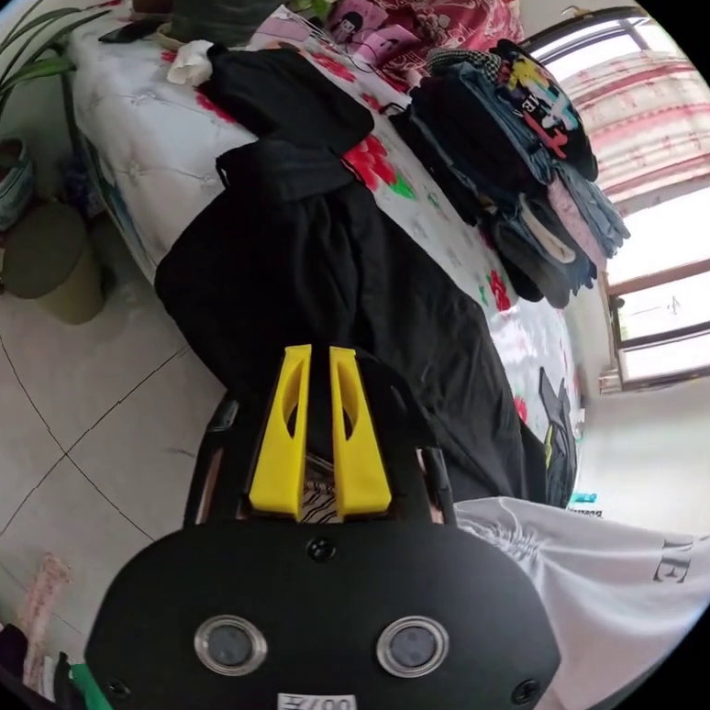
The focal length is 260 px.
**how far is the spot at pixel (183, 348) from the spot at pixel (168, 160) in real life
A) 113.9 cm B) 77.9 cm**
B

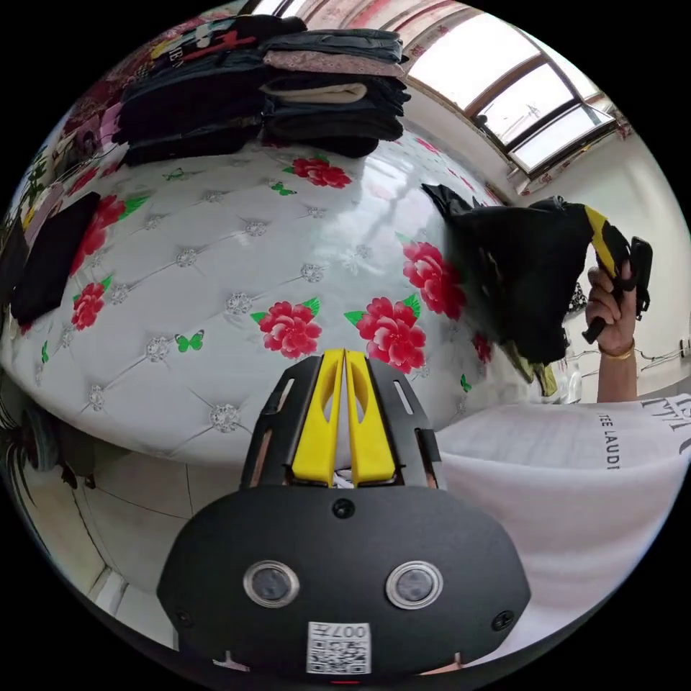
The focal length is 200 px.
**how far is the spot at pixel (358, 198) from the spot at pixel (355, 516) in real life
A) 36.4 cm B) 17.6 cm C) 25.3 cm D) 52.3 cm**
D

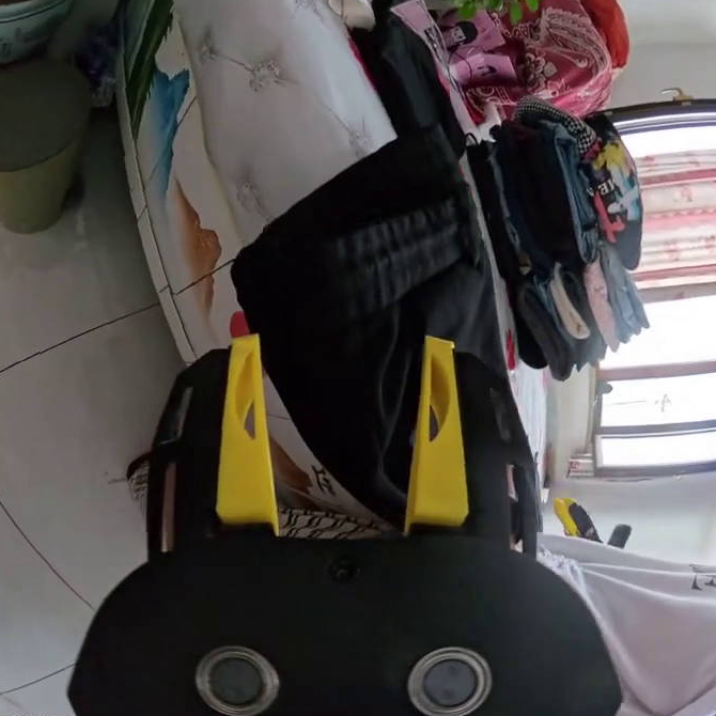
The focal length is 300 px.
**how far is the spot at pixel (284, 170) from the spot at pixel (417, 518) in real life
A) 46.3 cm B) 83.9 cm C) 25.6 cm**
C

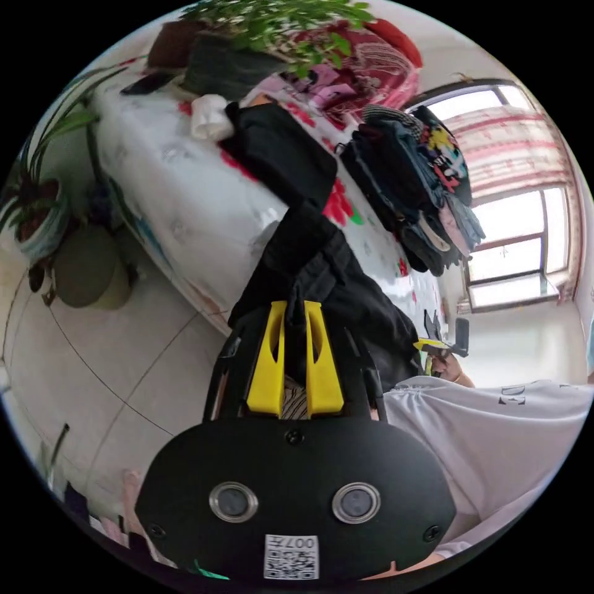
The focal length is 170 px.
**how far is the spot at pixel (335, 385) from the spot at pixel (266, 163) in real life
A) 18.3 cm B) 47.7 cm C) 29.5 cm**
C

